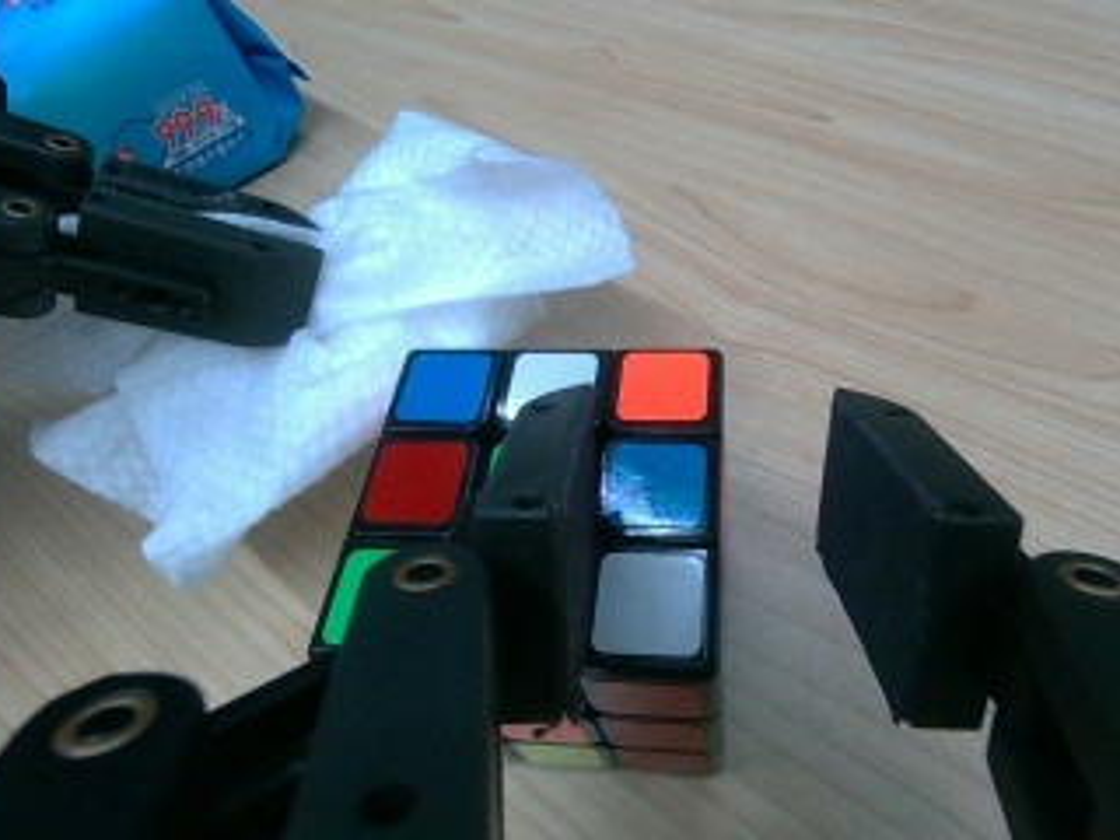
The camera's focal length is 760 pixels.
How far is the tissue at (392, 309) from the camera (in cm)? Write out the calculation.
Real size ≈ 12.5 cm
Opposite edges: (39, 453), (617, 219)
Size in pixels = √((617 - 39)² + (453 - 219)²) = 624 px
Depth = focal length × real size / size in pixels = 760 × 12.5 / 624 = 15.2 cm
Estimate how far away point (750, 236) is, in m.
0.227
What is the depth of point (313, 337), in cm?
14.7
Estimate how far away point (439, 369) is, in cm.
11.6
